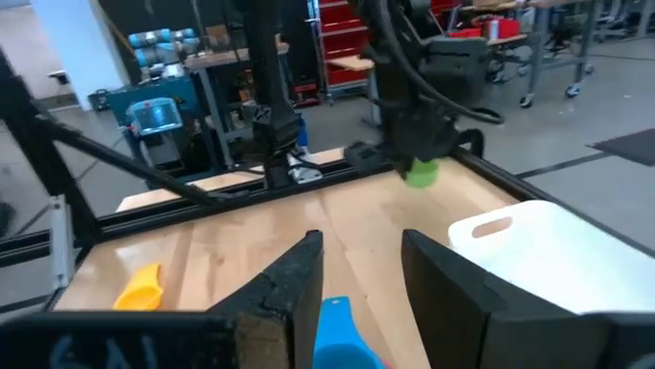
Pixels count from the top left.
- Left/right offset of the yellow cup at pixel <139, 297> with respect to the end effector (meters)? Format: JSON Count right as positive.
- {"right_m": -0.260}
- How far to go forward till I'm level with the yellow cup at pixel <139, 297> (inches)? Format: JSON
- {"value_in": 10.1}
